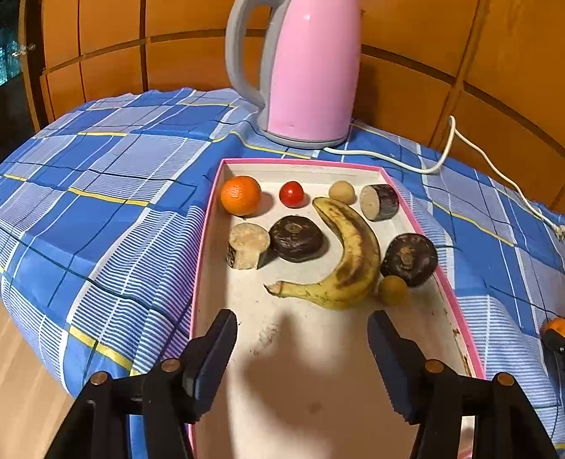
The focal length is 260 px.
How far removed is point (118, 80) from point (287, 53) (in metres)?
0.661

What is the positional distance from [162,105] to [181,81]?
0.416 ft

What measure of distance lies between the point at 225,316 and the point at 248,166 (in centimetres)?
20.7

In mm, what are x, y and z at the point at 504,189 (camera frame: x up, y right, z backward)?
(90, 447, -381)

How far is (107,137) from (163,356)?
1.449 ft

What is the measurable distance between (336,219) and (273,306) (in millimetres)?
94

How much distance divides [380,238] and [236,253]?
0.468 ft

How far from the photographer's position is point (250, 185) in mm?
233

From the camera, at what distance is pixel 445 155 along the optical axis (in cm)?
32.4

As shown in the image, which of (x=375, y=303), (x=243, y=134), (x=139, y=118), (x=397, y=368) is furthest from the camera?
(x=139, y=118)

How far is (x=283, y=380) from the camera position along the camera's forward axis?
0.146m

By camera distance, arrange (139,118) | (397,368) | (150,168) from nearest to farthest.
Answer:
(397,368)
(150,168)
(139,118)

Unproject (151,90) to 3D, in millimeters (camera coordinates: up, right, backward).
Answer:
(376, -356, -564)

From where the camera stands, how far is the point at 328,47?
0.264 m

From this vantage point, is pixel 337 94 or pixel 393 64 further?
pixel 393 64

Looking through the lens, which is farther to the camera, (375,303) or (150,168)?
(150,168)

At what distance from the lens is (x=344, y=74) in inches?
11.63

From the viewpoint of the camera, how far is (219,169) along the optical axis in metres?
0.254

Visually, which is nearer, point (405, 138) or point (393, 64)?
point (393, 64)

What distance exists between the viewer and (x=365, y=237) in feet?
0.668

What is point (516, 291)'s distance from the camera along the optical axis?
0.714ft

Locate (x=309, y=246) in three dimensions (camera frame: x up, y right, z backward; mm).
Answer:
(-13, 21, -204)

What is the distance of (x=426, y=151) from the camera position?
0.426 metres
